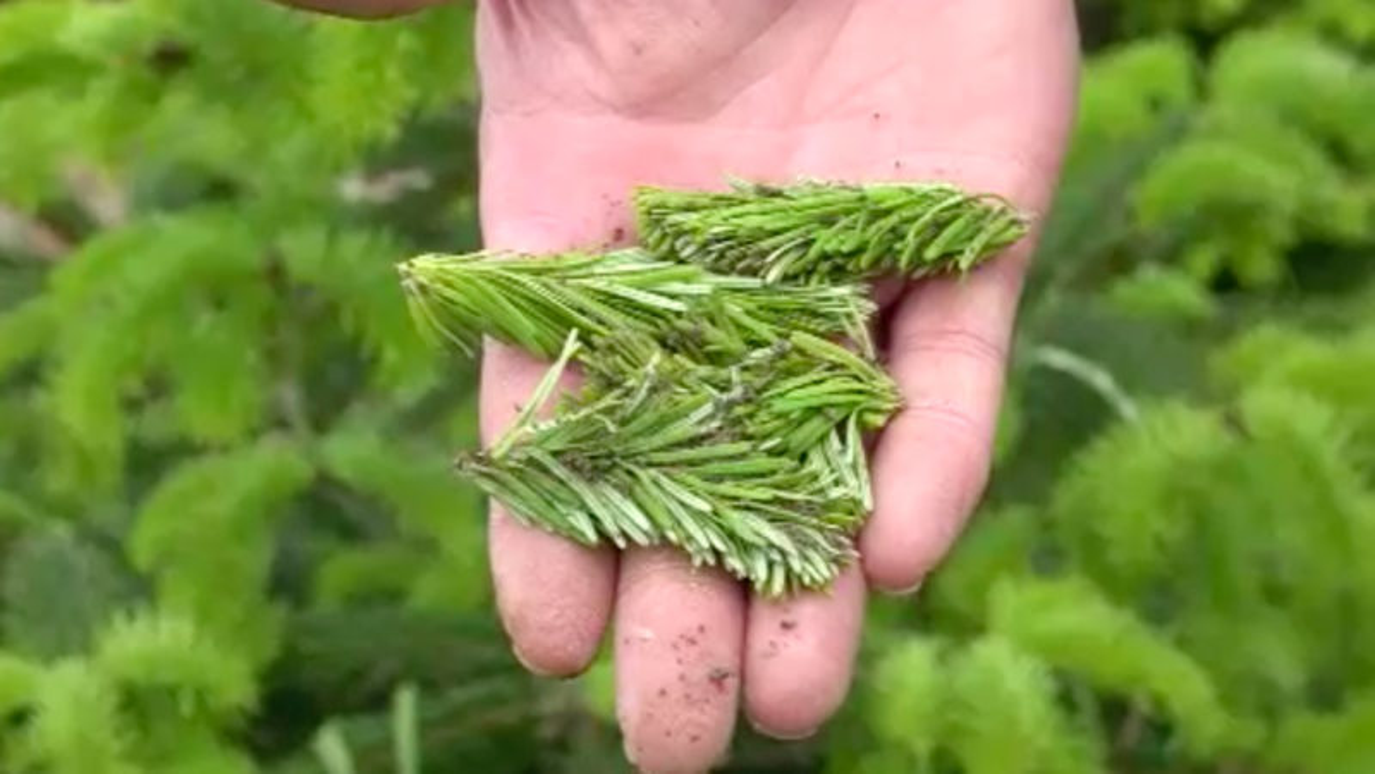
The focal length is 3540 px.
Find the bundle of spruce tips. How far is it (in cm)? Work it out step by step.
Pixel: (708, 368)
Edges: (461, 456), (1023, 234)
Size in pixels = √((1023 − 461)² + (456 − 234)²) = 604 px
Physical size ≈ 8.9 cm
Depth = focal length × physical size ÷ size in pixels = 3540 × 8.9 ÷ 604 = 52.2 cm
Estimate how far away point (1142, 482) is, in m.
0.57
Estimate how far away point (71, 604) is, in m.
0.59
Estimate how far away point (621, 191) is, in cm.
54.1
